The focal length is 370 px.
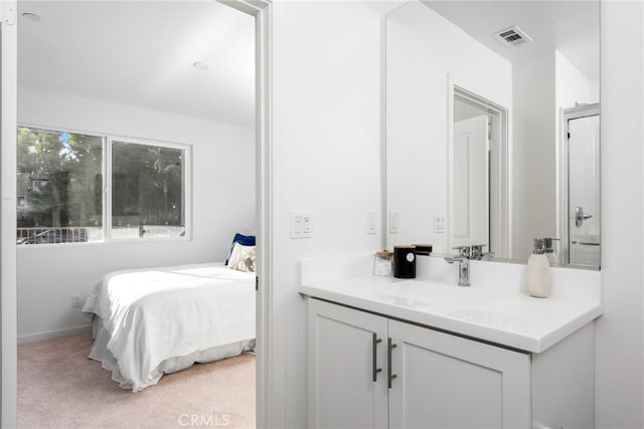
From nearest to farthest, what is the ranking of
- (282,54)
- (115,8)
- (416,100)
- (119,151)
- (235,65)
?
(282,54) < (416,100) < (115,8) < (235,65) < (119,151)

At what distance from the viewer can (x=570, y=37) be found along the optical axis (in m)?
1.32

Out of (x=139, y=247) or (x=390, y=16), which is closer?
(x=390, y=16)

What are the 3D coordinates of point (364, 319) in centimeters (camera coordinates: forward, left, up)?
(128, -15, -37)

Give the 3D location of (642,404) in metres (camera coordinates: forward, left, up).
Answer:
(1.14, -0.99, -0.59)

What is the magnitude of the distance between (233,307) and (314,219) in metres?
1.68

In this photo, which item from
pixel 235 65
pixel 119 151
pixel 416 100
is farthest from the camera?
pixel 119 151

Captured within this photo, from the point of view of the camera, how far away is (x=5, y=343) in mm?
972

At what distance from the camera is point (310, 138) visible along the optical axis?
1.61 m

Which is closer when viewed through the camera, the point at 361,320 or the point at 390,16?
the point at 361,320

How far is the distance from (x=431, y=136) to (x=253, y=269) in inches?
95.5

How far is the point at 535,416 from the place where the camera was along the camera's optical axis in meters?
0.90

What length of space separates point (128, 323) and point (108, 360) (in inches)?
20.2

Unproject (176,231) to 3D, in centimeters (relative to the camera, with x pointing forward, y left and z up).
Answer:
(453, 178, -21)

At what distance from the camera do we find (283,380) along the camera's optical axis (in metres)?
1.49

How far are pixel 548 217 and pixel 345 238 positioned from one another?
819 millimetres

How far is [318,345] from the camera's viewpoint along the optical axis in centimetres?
147

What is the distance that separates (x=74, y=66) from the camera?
120 inches

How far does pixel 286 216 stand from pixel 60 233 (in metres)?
3.33

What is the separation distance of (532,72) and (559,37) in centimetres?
14

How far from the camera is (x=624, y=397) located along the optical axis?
3.84ft

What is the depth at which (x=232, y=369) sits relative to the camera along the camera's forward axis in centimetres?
283

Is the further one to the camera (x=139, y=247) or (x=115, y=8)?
(x=139, y=247)
